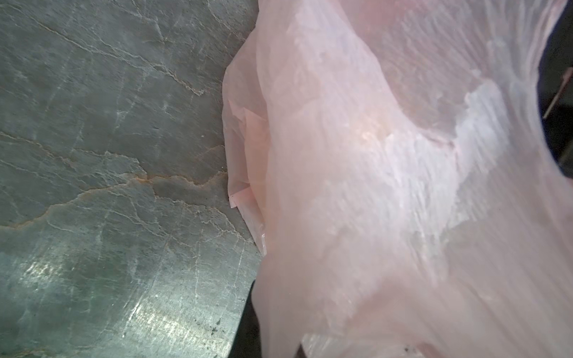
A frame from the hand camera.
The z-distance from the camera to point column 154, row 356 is 5.9 in.
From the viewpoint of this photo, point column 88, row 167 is 5.2 in away.
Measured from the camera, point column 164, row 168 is 6.0 in away.
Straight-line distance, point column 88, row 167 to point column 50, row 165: 0.7 in.
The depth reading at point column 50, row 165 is 4.9 in.
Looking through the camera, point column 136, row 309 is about 5.8 in away.
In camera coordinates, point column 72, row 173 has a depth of 5.1 in.
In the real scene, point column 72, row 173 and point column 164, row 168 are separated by 1.9 in, point to point.
